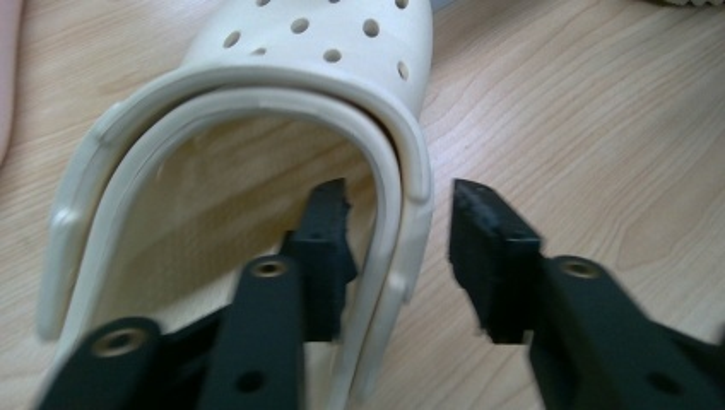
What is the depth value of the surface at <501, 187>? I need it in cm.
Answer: About 19.4 centimetres.
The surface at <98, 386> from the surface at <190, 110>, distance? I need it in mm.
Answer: Estimated: 61 millimetres.
